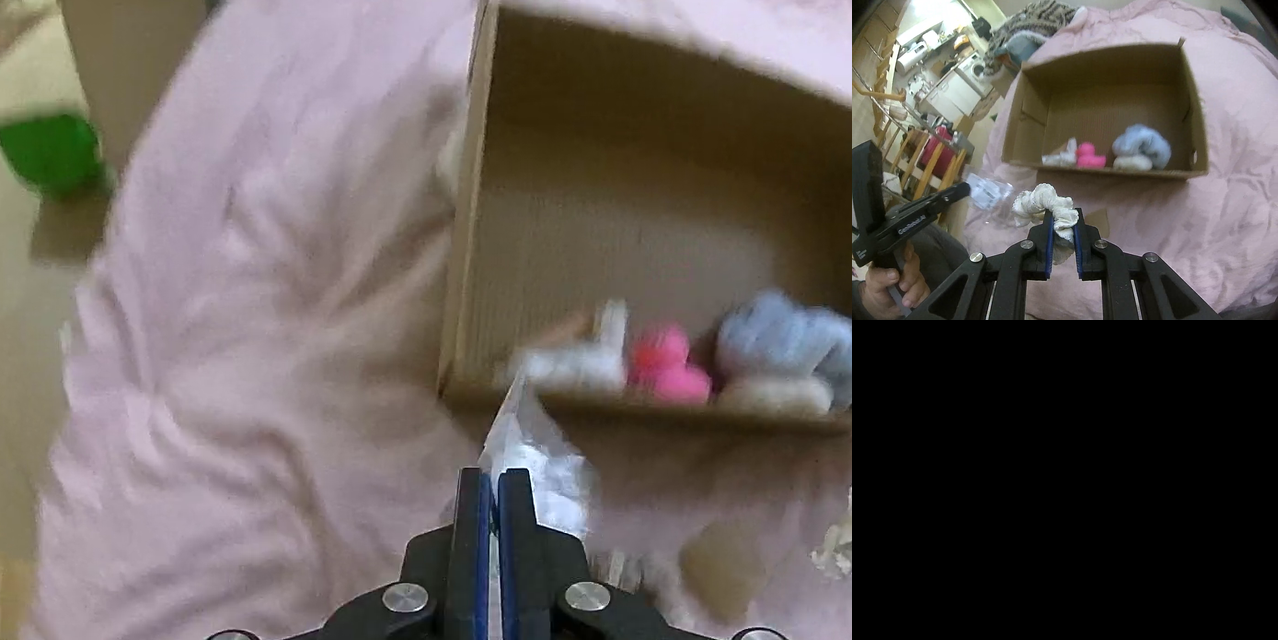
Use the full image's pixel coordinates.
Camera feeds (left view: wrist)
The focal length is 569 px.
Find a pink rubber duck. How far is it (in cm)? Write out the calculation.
Location: (664, 367)
Edge pixels: (668, 402), (673, 324)
Size in the image = sqrt((673 - 668)^2 + (402 - 324)^2) = 78 px
Physical size: about 3.9 cm
Depth = focal length * physical size / size in the image = 569 * 3.9 / 78 = 28.4 cm
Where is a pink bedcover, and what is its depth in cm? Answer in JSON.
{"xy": [314, 279], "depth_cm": 31.5}
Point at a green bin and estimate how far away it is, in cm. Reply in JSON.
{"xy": [48, 150], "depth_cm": 80.6}
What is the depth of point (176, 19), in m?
0.60
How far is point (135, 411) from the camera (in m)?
0.26
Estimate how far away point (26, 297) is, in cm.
79.5
